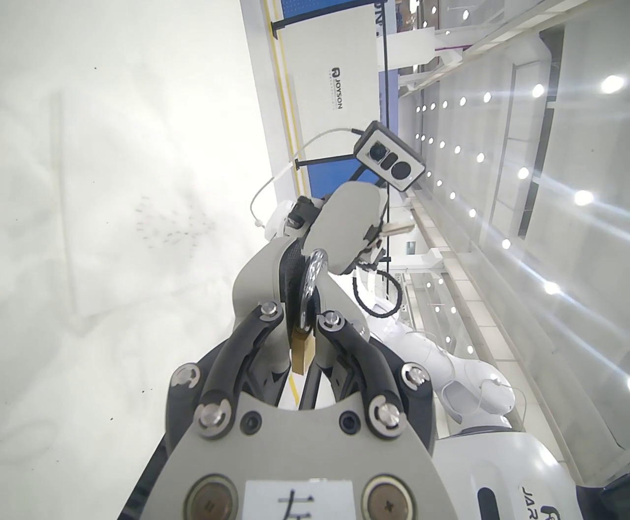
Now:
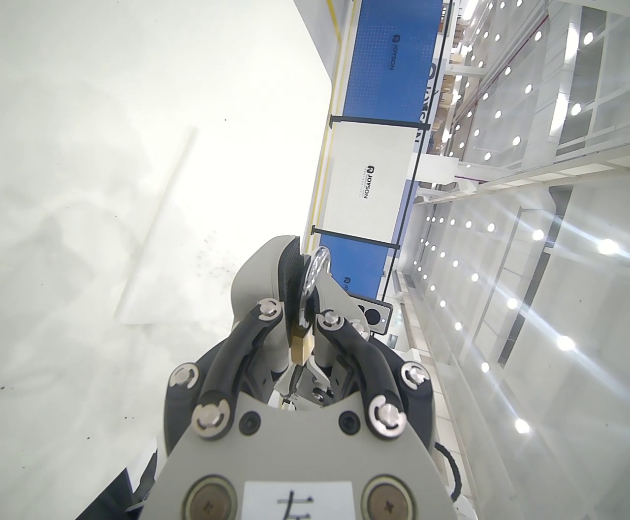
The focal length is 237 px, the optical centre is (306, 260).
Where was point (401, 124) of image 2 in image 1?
[354, 5]
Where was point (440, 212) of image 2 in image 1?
[430, 97]
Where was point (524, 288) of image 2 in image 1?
[533, 153]
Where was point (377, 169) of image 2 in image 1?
[343, 69]
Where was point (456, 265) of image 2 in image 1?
[458, 151]
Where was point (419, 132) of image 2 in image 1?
[377, 9]
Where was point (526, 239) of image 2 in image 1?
[526, 98]
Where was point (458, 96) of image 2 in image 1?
out of view
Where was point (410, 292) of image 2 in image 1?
[417, 195]
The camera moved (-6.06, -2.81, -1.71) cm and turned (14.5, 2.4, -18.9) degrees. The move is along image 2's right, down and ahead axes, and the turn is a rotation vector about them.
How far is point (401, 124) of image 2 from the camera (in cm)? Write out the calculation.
Match in image 1: (354, 5)
Lens distortion: too large to triangulate
Depth by eye ~ 256.0 cm
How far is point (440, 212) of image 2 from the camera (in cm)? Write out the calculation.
Match in image 1: (430, 97)
Lens distortion: too large to triangulate
Depth by eye ~ 826.0 cm
